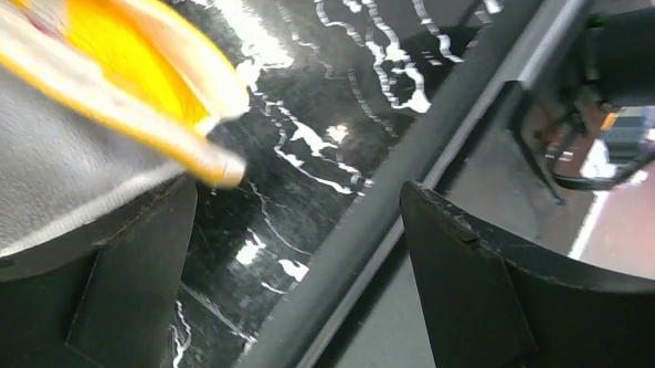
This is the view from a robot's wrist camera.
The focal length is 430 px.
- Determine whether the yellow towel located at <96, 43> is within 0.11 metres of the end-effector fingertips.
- yes
